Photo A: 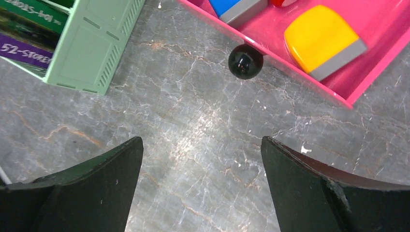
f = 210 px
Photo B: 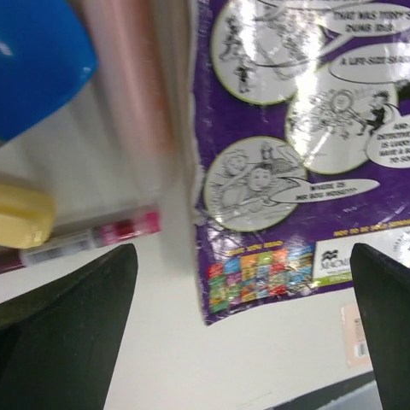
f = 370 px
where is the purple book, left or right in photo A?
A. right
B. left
B
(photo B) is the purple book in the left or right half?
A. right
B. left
A
